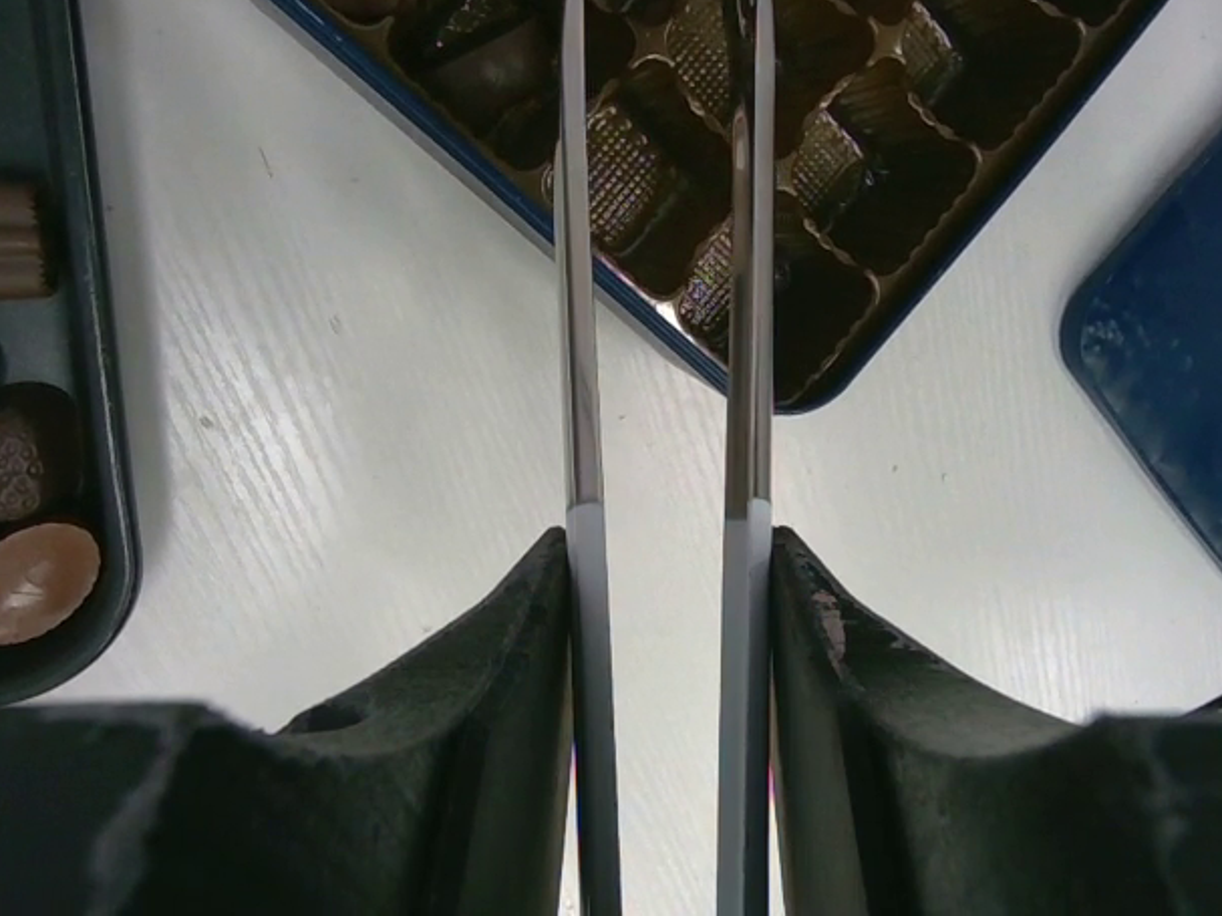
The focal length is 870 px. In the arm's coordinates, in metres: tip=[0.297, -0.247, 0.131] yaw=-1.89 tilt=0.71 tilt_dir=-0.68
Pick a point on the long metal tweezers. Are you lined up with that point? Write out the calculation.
Long metal tweezers: at (596, 598)
Where the gripper would land if it went straight down: (559, 411)
Gap right in the picture: about -0.019 m, ignoring height (the point only appears right of the landing spot because of the viewpoint)
Gap up in the picture: about 0.002 m
Picture right, in the arm's axes = (cos(yaw), sin(yaw)) = (cos(-1.89), sin(-1.89)) = (-0.314, -0.949)
Picture up, in the arm's axes = (-sin(yaw), cos(yaw)) = (0.949, -0.314)
Move = gap right * picture right + gap up * picture up = -0.019 * (-0.314, -0.949) + 0.002 * (0.949, -0.314) = (0.008, 0.017) m
Goal = tip + move = (0.297, -0.247) + (0.008, 0.017) = (0.305, -0.230) m
Length of the move = sqrt(0.008^2 + 0.017^2) = 0.019 m
Lined up (within 0.02 m)? 0.019 < 0.02, so yes
